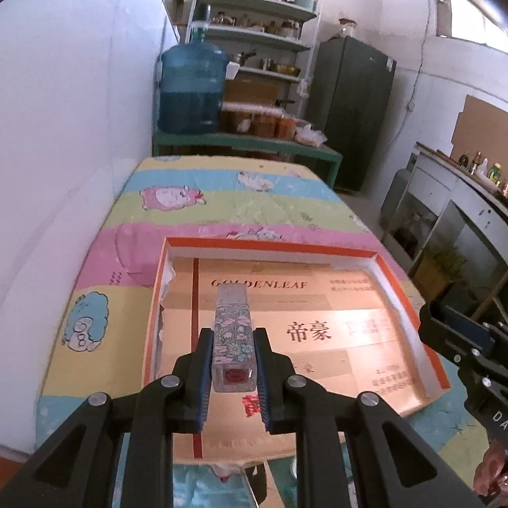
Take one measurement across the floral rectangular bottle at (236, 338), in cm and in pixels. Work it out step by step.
True span ~ 1.8 cm
Edge pixels: (214, 338), (253, 338)
Apparent span = 253 - 214 = 39 px
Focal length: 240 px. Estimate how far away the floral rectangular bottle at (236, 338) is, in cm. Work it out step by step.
Distance from the camera = focal length * true span / apparent span = 240 * 1.8 / 39 = 11.1 cm
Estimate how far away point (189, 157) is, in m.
0.61
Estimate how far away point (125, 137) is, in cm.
43.2
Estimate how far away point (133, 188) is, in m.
0.43
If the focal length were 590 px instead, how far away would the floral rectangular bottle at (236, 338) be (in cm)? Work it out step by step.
Distance from the camera = focal length * true span / apparent span = 590 * 1.8 / 39 = 27.2 cm
